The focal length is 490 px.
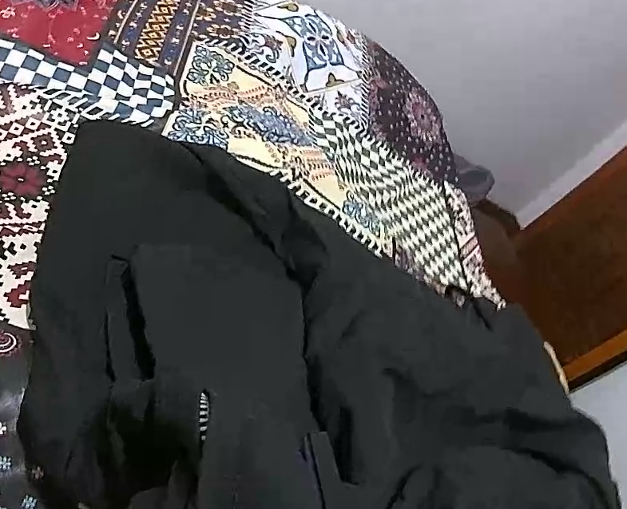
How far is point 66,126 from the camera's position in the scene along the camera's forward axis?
13.54 inches

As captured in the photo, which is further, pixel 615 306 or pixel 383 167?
pixel 615 306

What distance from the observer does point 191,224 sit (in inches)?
11.84

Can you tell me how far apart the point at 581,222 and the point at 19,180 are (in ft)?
7.399

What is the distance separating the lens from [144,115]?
0.386 metres

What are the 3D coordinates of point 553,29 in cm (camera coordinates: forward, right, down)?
(150.6, 88.5, -84.5)

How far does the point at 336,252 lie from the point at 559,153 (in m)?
2.095

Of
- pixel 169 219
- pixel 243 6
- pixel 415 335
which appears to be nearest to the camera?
pixel 169 219

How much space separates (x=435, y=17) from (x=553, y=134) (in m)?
0.856

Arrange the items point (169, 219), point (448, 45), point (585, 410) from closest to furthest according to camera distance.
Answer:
point (169, 219) → point (585, 410) → point (448, 45)

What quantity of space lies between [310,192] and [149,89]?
17.6 cm

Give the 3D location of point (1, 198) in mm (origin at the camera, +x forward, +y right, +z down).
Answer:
(279, -204, -45)

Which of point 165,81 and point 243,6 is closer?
point 165,81

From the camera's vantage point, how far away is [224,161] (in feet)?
1.109

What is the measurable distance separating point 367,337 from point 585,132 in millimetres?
2138

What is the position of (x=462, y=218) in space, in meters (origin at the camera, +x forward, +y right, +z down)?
(0.741, 0.231, -0.059)

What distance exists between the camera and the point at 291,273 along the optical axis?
13.06 inches

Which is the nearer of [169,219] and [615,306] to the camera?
[169,219]

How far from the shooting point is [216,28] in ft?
1.736

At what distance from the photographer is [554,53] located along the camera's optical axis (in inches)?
62.73

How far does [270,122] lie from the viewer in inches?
19.13

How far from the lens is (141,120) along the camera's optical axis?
380mm

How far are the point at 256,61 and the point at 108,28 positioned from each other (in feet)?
0.584
